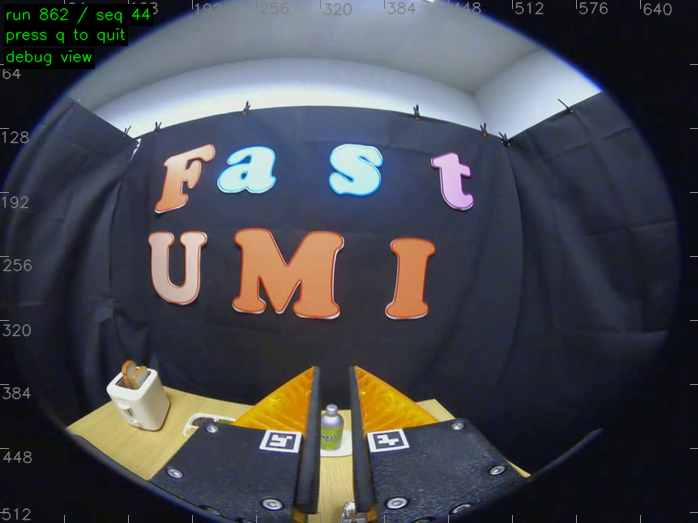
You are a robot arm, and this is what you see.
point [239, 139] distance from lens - 76 centimeters
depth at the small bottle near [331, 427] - 42 centimeters
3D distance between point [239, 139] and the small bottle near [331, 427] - 113 centimeters
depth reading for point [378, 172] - 80 centimeters
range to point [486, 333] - 78 centimeters
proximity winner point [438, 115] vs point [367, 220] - point [367, 220]
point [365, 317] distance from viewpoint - 77 centimeters
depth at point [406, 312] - 79 centimeters
